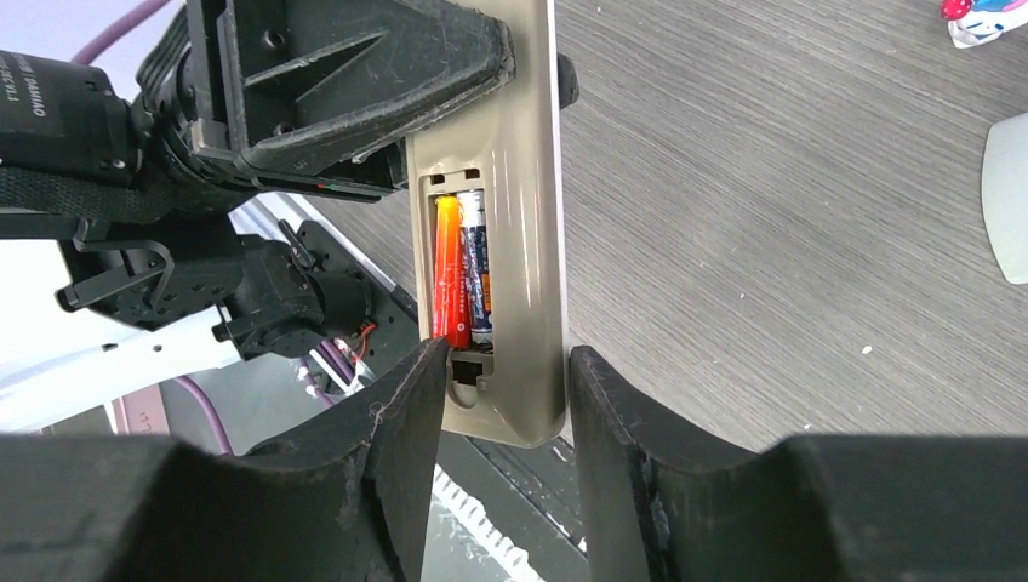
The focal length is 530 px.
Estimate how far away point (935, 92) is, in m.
0.309
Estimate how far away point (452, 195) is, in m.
0.146
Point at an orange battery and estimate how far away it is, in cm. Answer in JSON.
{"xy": [451, 318], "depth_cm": 14.4}
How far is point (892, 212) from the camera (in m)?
0.320
